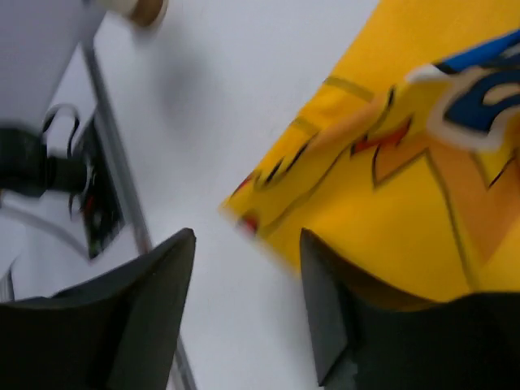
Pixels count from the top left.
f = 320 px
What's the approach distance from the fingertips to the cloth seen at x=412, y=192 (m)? Close to 0.039 m.
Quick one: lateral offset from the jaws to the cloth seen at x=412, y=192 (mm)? About 95 mm right, I think.
